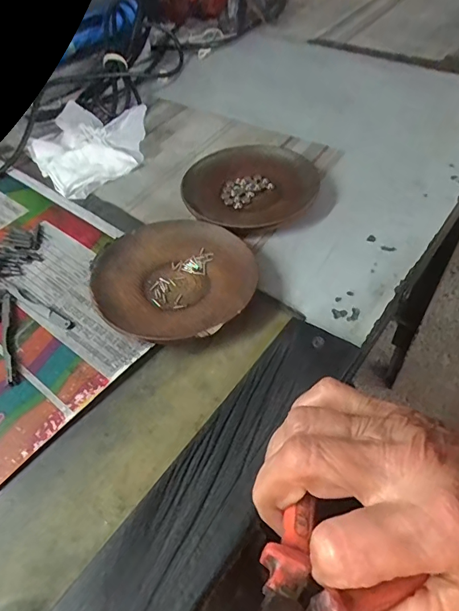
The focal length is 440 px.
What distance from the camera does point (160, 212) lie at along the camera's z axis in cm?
38.4

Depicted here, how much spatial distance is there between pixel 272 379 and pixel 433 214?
0.21 m

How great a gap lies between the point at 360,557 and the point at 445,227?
0.955 ft

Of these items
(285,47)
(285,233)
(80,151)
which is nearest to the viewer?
(285,233)

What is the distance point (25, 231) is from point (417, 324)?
649 millimetres

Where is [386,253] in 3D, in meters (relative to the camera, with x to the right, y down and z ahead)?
(0.121, -0.040, 0.336)

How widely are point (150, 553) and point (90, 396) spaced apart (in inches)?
3.86

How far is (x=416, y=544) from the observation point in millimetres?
143

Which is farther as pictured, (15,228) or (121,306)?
(15,228)

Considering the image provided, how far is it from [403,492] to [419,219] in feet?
0.85

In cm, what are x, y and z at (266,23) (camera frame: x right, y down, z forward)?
(5.5, -41.8, 64.8)

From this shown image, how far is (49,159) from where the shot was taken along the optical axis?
43.3 cm

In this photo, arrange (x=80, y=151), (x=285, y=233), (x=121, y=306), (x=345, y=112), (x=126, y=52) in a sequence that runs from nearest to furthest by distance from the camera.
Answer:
1. (x=121, y=306)
2. (x=285, y=233)
3. (x=80, y=151)
4. (x=345, y=112)
5. (x=126, y=52)

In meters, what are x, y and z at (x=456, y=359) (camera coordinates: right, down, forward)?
(0.527, 0.125, 1.017)

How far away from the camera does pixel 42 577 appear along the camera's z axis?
20.9cm

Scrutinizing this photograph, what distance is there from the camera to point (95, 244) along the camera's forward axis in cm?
35.8

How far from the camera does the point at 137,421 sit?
25.9 centimetres

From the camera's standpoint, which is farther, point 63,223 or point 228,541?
point 63,223

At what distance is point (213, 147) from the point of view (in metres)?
0.44

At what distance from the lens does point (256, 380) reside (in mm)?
260

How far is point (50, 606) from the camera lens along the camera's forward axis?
202mm

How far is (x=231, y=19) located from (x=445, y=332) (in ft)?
2.77

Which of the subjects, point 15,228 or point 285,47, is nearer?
point 15,228
